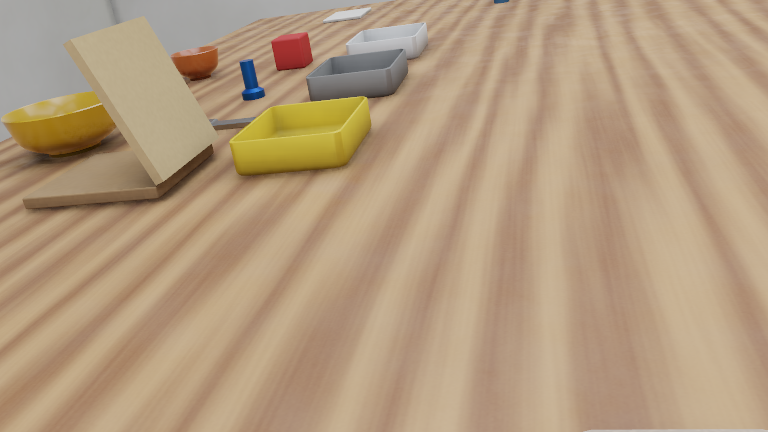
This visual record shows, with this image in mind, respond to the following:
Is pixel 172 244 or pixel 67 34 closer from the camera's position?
pixel 172 244

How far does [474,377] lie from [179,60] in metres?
0.987

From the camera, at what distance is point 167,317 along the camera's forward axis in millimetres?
449

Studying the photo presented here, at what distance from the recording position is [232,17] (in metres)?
3.127

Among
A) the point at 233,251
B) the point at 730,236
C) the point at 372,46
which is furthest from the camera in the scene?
the point at 372,46

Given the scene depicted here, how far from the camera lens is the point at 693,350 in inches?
13.31

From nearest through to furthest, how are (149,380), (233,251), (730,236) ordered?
(149,380) → (730,236) → (233,251)

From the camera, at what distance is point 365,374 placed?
14.20 inches

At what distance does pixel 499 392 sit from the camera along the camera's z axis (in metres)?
0.331

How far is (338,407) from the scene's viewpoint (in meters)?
0.340

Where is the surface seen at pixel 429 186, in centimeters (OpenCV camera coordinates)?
(3.7, -2.4, 59.0)

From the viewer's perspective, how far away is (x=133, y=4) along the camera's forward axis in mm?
3183

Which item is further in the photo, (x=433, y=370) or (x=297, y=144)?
(x=297, y=144)

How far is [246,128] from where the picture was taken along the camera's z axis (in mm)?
719

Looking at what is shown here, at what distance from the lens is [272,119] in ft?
2.586

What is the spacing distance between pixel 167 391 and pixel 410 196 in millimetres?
263

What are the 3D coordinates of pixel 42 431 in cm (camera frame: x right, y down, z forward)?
(-16.7, 10.5, 35.8)

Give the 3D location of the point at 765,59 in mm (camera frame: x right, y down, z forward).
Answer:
(413, -169, 793)

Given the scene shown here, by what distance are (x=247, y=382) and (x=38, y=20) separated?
2.779 m

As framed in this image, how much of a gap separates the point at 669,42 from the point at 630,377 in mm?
729

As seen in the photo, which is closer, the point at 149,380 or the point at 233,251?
the point at 149,380

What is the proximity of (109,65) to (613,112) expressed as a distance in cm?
46.6

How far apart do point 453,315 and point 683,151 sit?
284 millimetres
